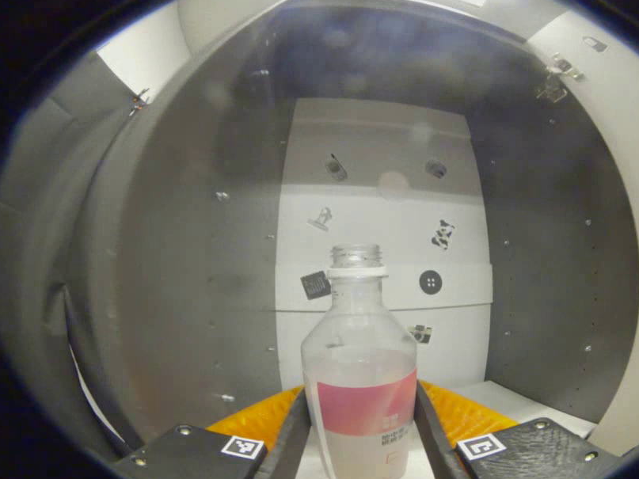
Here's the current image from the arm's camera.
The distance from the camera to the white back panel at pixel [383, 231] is 14.9 centimeters.
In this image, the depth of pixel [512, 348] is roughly 10.5 centimeters.
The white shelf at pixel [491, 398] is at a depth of 9.2 centimeters.
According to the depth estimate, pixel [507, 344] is 11.1 centimeters from the camera.
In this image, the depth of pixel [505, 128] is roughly 11.9 centimeters.
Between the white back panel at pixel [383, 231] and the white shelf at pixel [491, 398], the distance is 13.6 centimeters.
